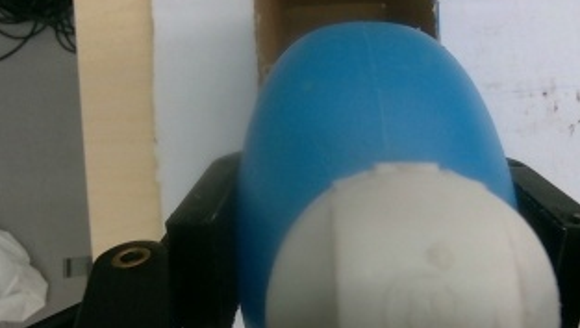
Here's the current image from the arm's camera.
the spot at pixel column 19, row 302 camera distance (m)	1.125
closest between the spot at pixel column 21, row 269 and the spot at pixel column 506, row 36	spot at pixel column 506, row 36
the spot at pixel column 291, row 178 depth from viewpoint (m)	0.077
the spot at pixel column 32, row 301 or the spot at pixel column 367, row 291 farther away	spot at pixel column 32, row 301
measured depth of the spot at pixel column 26, row 306 (m)	1.125
